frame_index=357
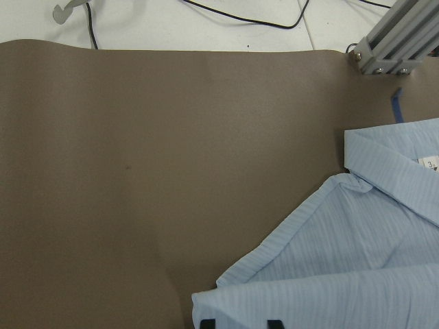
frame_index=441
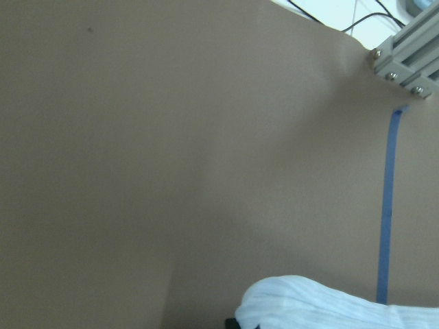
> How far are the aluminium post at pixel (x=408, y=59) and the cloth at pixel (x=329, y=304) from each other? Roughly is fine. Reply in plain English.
It's about 236 mm.
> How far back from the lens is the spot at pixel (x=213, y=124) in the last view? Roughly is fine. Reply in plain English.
Maybe 252 mm.
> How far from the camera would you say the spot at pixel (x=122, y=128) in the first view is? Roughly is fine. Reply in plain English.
Around 271 mm.
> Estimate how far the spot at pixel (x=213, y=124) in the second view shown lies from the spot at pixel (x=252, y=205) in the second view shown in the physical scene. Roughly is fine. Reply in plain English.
It's about 70 mm.
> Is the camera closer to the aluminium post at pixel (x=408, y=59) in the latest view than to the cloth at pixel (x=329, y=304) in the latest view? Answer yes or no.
no
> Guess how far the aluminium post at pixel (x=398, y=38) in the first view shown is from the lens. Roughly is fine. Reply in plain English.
About 299 mm from the camera.
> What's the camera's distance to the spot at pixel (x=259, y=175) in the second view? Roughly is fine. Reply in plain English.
Its depth is about 249 mm.
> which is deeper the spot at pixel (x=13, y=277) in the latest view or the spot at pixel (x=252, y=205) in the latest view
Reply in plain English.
The spot at pixel (x=252, y=205) in the latest view, I'd say.
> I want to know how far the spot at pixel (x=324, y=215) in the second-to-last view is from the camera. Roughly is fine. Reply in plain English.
Around 279 mm.
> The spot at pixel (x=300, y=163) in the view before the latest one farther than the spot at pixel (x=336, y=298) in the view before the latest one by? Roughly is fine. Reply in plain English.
Around 89 mm, I think.
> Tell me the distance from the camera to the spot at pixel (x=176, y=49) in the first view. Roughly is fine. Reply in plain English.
It's 444 mm away.
